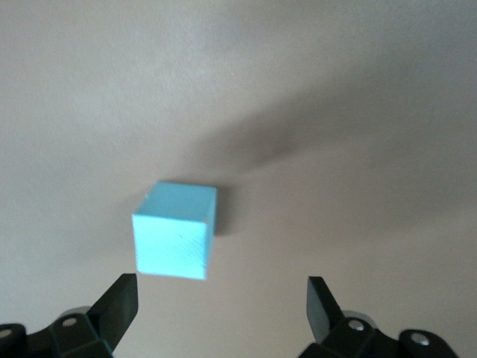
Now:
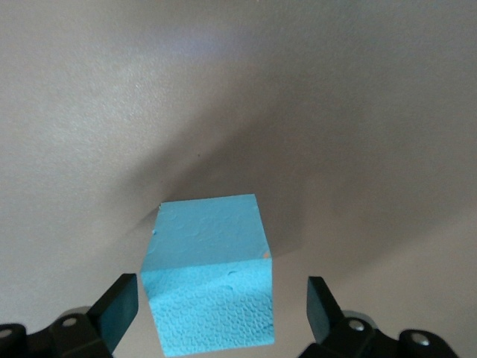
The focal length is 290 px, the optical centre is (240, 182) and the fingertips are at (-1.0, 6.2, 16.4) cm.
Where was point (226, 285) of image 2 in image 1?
[179, 234]
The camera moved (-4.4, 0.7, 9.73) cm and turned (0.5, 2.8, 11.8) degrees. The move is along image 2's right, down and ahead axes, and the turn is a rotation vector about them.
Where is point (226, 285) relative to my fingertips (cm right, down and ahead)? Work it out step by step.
Same point in image 1: (179, 234)
Lens distortion: small
Corrected for the turn = (179, 234) rotated by (-0.5, -2.8, -11.8) degrees = (176, 250)
Disparity in x = 176 - 226 = -50 px
Pixels from centre = 176 - 240 = -64 px
Depth = (focal length * move right - pixels from centre * move ahead) / disparity = (290 * (-4.4) - (-64) * 9.73) / (-50) = (-1276 - (-622.72)) / (-50) = -653.28 / (-50) = 13.1 cm
Right of the camera = (x - centre x) * depth / focal length = (226 - 240) * 13.1 / 290 = -0.6 cm
Down from the camera = (y - centre y) * depth / focal length = (285 - 182) * 13.1 / 290 = 4.7 cm
Offset = (right, down, depth) - fingertips = (-0.6, 4.7, 13.1) - (-1.0, 6.2, 16.4) = (0.4, -1.5, -3.3) cm
Would closing now pinch that exact spot? no
